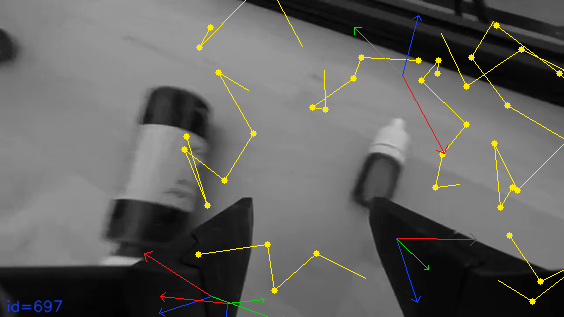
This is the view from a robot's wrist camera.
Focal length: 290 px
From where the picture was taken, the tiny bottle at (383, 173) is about 5.3 inches away.
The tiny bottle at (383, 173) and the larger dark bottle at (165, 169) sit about 4.1 inches from each other.
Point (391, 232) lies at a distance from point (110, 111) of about 7.3 inches.
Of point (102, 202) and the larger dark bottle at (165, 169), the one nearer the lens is the larger dark bottle at (165, 169).
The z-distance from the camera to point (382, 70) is 6.9 inches.
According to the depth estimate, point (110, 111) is 7.3 inches from the camera.
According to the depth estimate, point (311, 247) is 5.6 inches from the camera.
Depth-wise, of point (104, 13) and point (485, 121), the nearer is point (485, 121).
